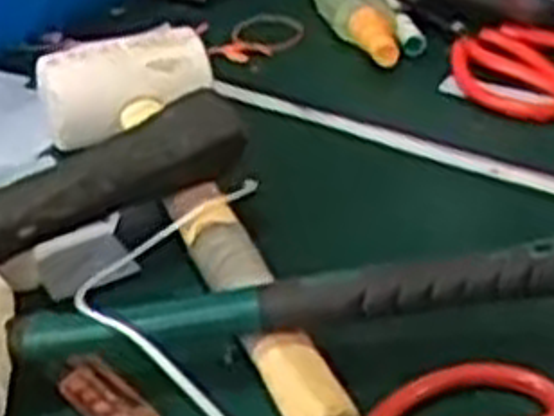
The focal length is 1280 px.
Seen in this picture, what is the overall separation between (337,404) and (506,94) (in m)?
0.280

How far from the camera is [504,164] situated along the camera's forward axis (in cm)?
66.6

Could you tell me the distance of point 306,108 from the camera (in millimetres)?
716

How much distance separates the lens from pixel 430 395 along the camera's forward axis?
511 millimetres

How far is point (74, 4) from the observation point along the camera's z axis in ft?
2.601

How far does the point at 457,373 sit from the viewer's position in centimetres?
52.0

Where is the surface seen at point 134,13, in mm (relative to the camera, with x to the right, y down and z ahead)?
(-91, -124, 816)

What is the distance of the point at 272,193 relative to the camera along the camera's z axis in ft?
2.057

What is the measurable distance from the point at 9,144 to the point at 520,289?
300 mm

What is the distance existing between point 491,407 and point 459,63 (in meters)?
0.278

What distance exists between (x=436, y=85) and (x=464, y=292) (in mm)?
230

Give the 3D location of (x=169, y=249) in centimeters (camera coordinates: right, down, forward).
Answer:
(-4.9, 1.9, 59.1)

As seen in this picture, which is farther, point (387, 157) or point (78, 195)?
point (387, 157)

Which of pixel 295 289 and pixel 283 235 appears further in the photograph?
pixel 283 235

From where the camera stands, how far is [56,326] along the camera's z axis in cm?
51.4

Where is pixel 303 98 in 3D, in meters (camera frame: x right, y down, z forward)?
(0.015, -0.063, 0.730)

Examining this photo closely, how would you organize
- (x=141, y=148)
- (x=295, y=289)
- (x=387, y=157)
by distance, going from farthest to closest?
(x=387, y=157)
(x=141, y=148)
(x=295, y=289)

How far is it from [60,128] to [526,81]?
0.263 metres

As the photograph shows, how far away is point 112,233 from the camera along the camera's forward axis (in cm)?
62.7

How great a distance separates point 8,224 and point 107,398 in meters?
0.092

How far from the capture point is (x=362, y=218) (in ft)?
2.043

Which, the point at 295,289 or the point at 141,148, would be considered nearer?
the point at 295,289

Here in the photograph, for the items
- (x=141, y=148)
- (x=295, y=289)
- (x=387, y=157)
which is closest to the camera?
(x=295, y=289)
